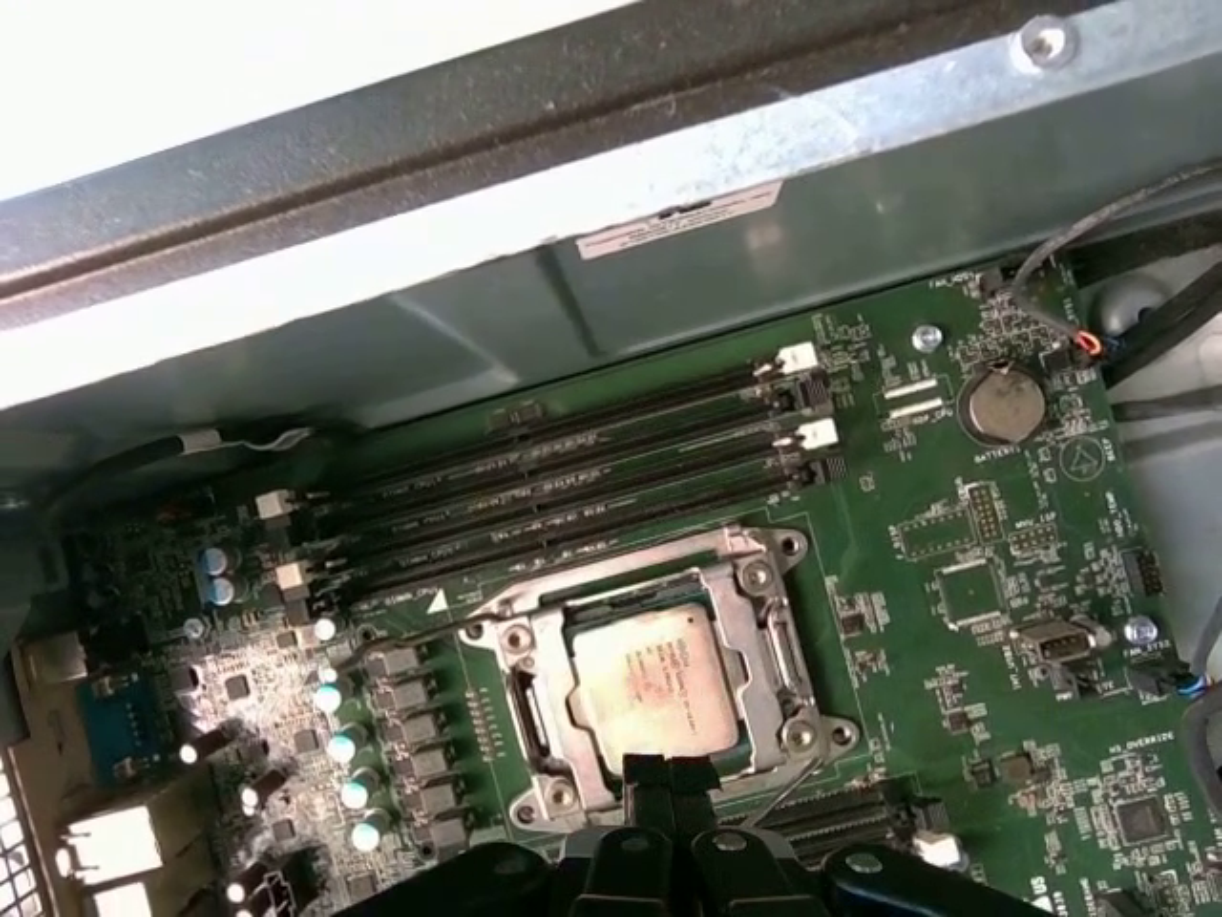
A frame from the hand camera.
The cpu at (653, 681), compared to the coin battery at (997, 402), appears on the left side in the image.
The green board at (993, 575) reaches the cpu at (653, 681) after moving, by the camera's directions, 3.8 in left, 1.1 in down and 0.1 in back.
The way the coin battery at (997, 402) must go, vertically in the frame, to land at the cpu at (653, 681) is down.
